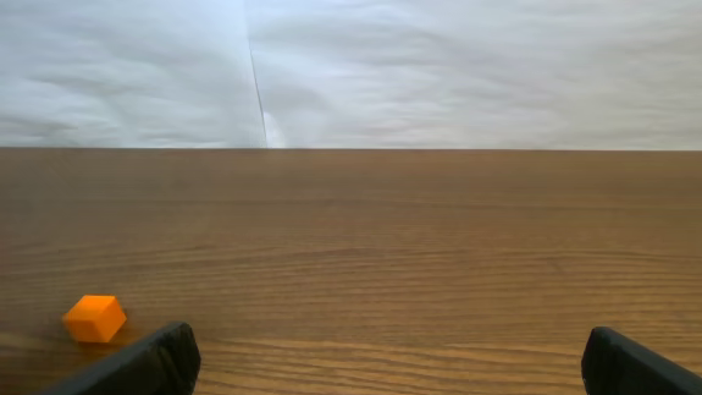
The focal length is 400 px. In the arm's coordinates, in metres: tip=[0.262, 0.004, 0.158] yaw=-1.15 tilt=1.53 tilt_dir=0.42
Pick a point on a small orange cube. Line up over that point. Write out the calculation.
Small orange cube: at (93, 319)
Where the gripper would land: below the picture
Error right in the picture ≈ -0.233 m
Error up in the picture ≈ 0.152 m
Picture right, in the arm's axes = (cos(yaw), sin(yaw)) = (cos(-1.15), sin(-1.15)) = (0.408, -0.913)
Picture up, in the arm's axes = (-sin(yaw), cos(yaw)) = (0.913, 0.408)
Move = error right · picture right + error up · picture up = -0.233 · (0.408, -0.913) + 0.152 · (0.913, 0.408) = (0.044, 0.275) m
Target = tip + move = (0.262, 0.004) + (0.044, 0.275) = (0.306, 0.279) m
Length of the move = √(0.044² + 0.275²) = 0.278 m
Lined up already (within 0.02 m)? 0.278 ≥ 0.02, so no
